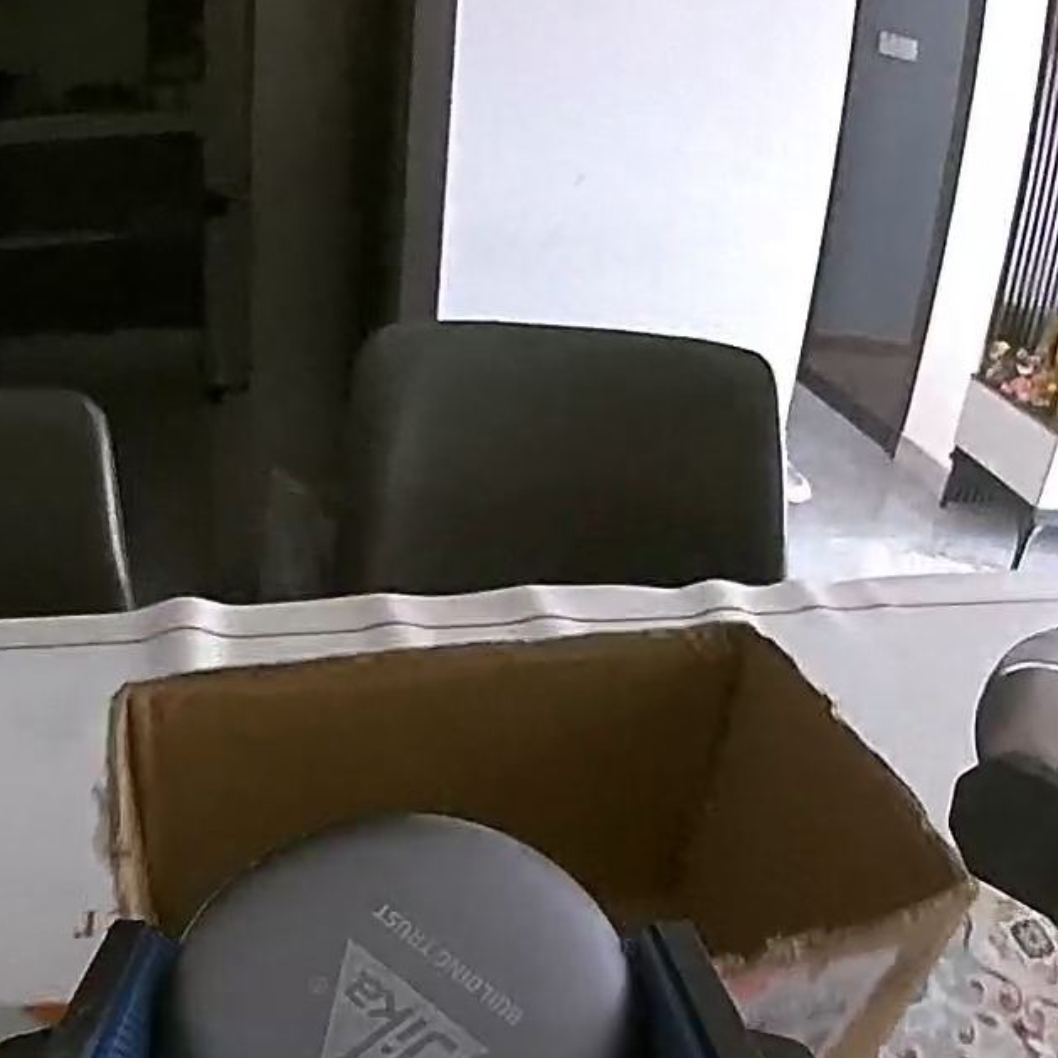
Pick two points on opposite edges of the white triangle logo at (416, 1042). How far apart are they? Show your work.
Real size ≈ 1.6 cm
Opposite edges: (327, 1023), (480, 1056)
Apparent size = sqrt((480 - 327)^2 + (1056 - 1023)^2) = 157 px
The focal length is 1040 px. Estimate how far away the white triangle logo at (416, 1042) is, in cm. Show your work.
Depth = focal length * real size / apparent size = 1040 * 1.6 / 157 = 10.6 cm
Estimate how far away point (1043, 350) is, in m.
2.30
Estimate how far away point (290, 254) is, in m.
1.52
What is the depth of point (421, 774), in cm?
37.0
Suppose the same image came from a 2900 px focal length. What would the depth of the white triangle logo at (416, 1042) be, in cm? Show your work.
Depth = focal length * real size / apparent size = 2900 * 1.6 / 157 = 29.6 cm
